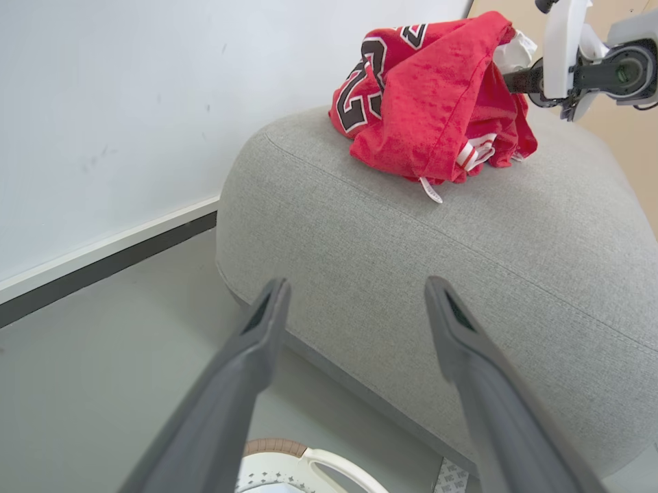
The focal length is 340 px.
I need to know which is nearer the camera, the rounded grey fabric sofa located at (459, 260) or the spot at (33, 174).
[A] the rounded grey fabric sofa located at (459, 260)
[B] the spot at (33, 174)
A
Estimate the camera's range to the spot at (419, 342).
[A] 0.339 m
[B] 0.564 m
A
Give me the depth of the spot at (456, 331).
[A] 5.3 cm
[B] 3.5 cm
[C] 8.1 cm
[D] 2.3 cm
C
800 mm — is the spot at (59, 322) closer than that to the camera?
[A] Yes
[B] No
A
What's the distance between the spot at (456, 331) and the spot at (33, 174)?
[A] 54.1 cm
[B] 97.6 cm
A
